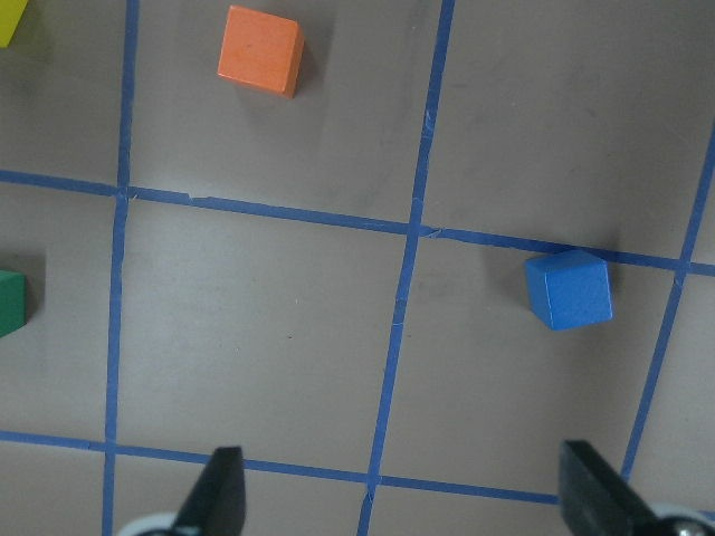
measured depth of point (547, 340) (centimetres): 46
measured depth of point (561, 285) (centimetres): 40
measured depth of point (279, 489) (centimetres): 49
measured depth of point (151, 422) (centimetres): 48
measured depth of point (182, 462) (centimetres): 48
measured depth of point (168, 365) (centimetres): 46
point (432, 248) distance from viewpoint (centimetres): 45
